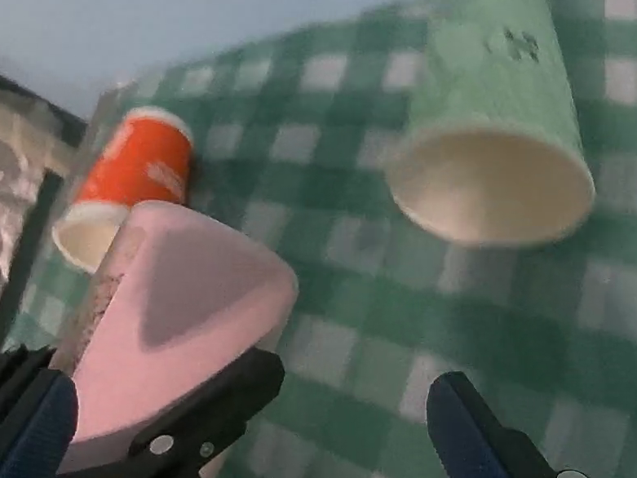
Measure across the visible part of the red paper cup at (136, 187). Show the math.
Physical span ≈ 13.1 cm
Edges: (83, 269), (181, 119)
Span in pixels = √((181 − 83)² + (269 − 119)²) = 179 px
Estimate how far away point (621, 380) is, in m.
0.160
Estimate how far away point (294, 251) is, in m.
0.291
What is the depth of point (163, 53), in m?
0.456
